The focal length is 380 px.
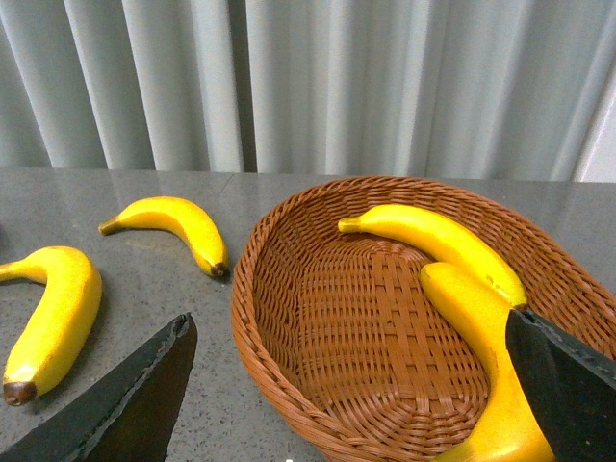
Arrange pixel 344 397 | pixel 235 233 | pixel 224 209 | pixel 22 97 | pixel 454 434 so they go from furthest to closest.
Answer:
pixel 22 97
pixel 224 209
pixel 235 233
pixel 344 397
pixel 454 434

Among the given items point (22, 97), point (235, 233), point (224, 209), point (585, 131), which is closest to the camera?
point (235, 233)

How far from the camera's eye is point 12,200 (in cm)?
53.3

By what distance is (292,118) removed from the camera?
0.62 meters

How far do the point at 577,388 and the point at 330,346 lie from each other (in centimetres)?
22.1

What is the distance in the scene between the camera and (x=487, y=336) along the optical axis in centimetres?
24.5

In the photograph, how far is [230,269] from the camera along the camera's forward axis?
38.8 cm

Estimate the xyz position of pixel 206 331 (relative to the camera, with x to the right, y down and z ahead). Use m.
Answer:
(-0.084, 0.079, 0.313)

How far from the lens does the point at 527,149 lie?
2.009ft

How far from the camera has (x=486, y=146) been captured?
607mm

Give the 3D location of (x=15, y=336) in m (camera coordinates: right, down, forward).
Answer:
(-0.237, 0.082, 0.308)

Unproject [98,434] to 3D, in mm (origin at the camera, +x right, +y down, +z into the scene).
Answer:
(-34, 32, 61)

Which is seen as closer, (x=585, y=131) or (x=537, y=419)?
(x=537, y=419)

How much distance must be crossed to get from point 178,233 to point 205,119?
11.06 inches

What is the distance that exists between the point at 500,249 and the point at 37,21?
0.68 metres

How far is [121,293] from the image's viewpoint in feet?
1.17

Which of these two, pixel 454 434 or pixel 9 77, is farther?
pixel 9 77

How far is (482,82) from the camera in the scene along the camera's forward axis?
571 mm

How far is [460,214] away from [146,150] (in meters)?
0.52

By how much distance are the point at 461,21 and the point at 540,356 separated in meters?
0.59

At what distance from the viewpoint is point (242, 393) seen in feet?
0.86

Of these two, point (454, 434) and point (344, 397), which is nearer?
point (454, 434)

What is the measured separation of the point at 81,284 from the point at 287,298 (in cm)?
16.9
